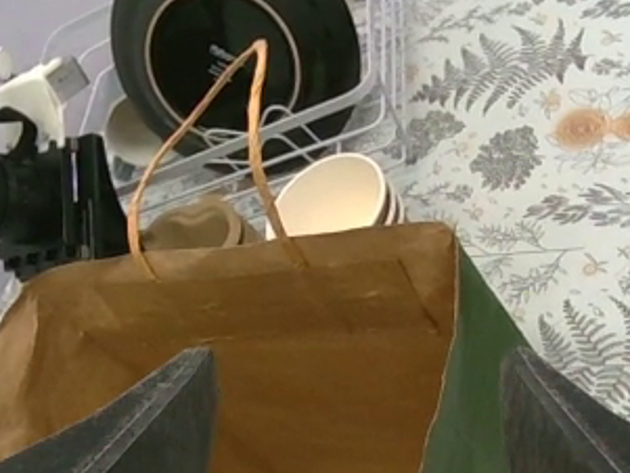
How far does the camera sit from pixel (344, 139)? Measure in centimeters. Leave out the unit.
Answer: 74.3
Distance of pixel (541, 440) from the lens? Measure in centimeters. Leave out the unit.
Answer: 11.4
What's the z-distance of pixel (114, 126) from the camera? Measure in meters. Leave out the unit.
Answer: 0.797
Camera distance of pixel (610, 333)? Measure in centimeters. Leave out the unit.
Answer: 50.6
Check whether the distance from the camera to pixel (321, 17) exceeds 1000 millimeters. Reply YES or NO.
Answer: NO.
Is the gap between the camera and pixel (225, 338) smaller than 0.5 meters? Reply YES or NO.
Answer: YES.
